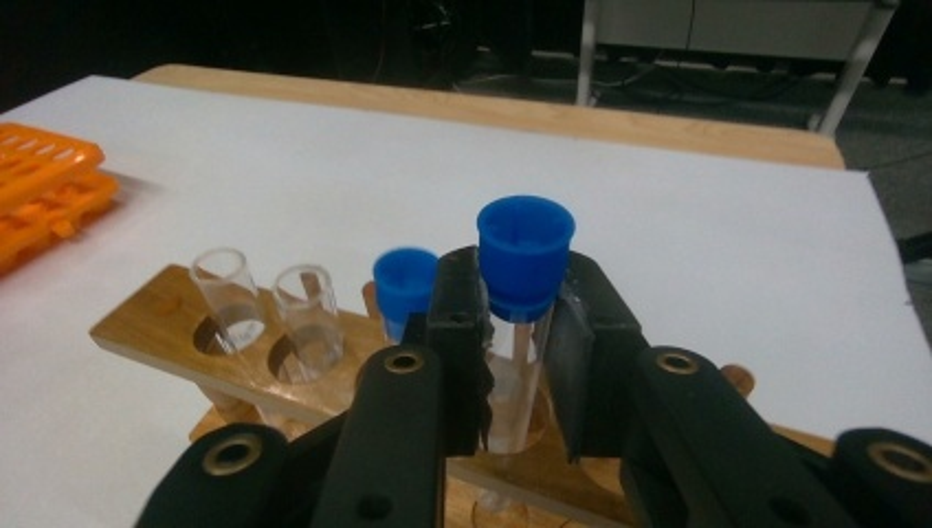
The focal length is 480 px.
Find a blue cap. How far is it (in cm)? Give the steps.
Position in the image: (526, 225)
Edge pixels: (526, 196), (526, 320)
Apparent size = 320 − 196 = 124 px
Real size ≈ 2.1 cm
Depth = focal length × real size / apparent size = 480 × 2.1 / 124 = 8.1 cm
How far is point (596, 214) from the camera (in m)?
0.314
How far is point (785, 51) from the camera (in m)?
1.414
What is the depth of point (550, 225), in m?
0.080
